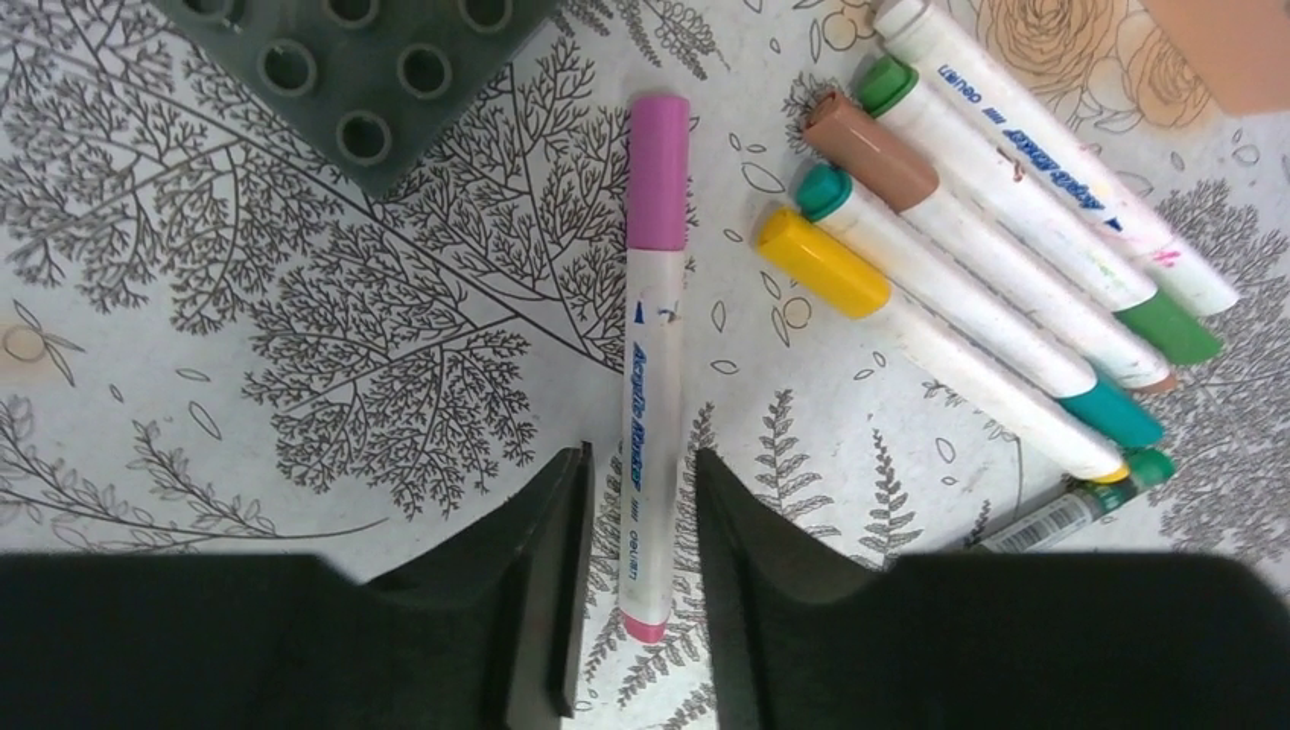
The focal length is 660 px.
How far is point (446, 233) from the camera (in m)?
0.135
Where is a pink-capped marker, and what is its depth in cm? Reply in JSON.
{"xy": [656, 304], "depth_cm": 13.9}
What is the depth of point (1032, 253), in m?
0.154
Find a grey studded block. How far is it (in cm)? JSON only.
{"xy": [364, 61], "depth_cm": 11.5}
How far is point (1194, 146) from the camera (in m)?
0.168
